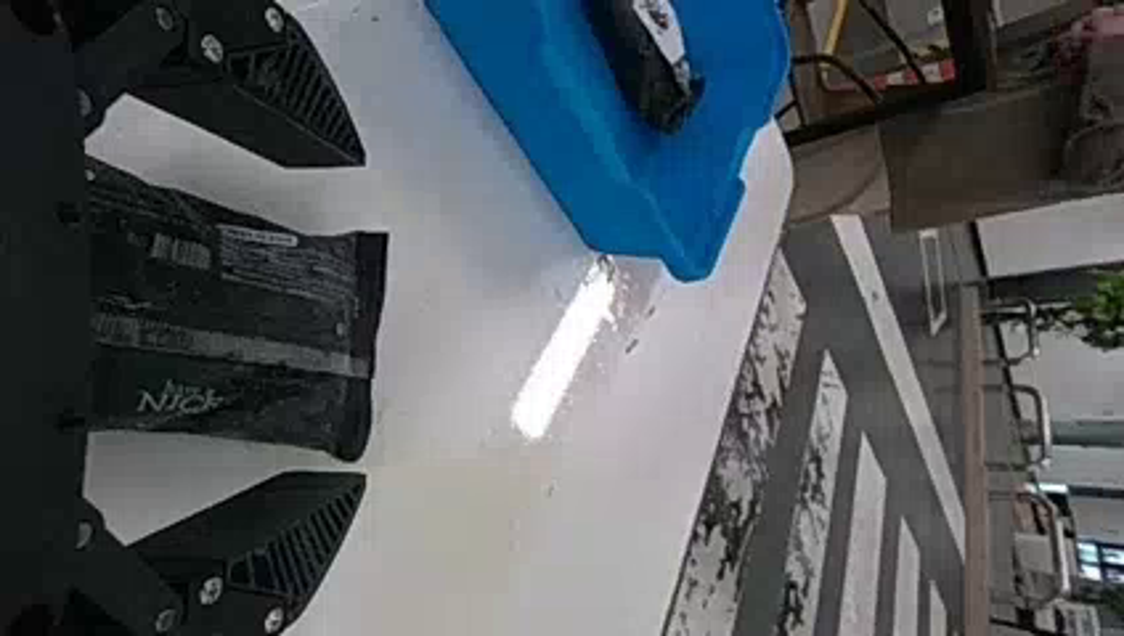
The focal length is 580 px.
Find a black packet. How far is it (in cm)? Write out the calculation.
Pixel: (239, 300)
Edge pixels: (212, 435), (240, 214)
Apparent size = √((240 − 212)² + (435 − 214)²) = 223 px
Actual size ≈ 7.4 cm
Distance from the camera = focal length × actual size ÷ apparent size = 580 × 7.4 ÷ 223 = 19.2 cm
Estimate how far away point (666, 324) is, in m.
0.44
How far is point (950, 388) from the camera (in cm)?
585.2
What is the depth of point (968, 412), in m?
5.99
